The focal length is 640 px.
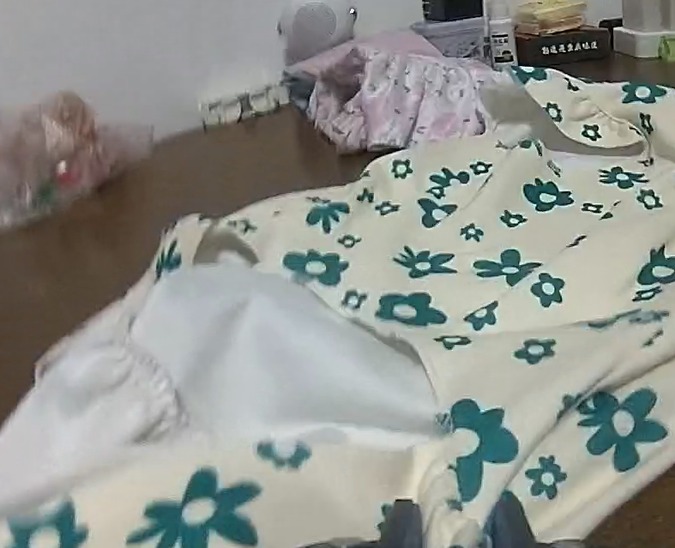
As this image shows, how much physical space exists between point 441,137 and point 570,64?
31.6 centimetres

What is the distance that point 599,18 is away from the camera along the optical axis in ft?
2.352

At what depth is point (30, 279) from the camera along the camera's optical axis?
0.457 meters

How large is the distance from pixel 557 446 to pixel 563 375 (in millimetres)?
24

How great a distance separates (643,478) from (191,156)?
553 millimetres

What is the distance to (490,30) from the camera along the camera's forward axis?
670 mm

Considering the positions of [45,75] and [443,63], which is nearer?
[443,63]

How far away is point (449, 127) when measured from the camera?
0.460 metres

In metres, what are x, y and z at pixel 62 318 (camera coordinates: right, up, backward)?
(-0.173, -0.023, -0.377)

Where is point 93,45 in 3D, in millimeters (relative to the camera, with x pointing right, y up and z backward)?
(-295, 272, -690)

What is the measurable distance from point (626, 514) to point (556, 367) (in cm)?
4.9

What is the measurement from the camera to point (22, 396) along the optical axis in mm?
308

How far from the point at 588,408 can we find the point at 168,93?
67.2cm

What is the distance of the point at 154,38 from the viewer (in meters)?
0.699

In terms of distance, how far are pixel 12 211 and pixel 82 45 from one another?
22.1 centimetres

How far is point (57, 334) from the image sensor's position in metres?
0.359

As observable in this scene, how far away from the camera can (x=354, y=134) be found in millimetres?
488

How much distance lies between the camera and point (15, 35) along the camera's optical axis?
0.665 metres

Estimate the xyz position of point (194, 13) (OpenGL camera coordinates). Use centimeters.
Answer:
(-17.4, 30.1, -69.2)
